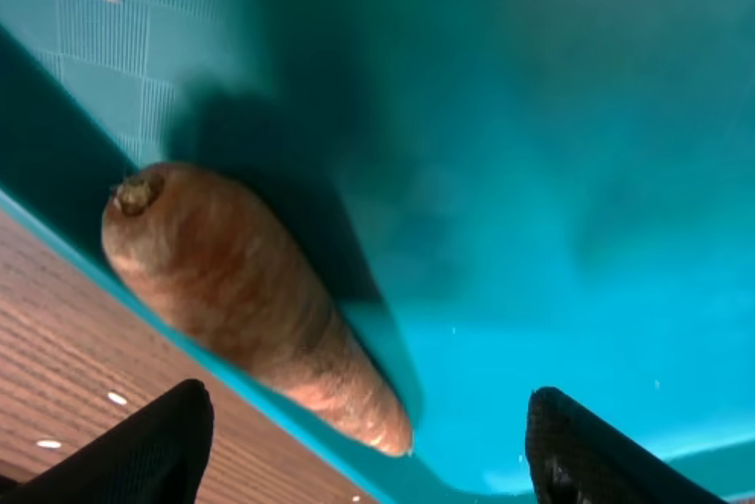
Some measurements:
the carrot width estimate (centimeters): 2.3
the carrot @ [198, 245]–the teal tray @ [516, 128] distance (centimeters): 6.0
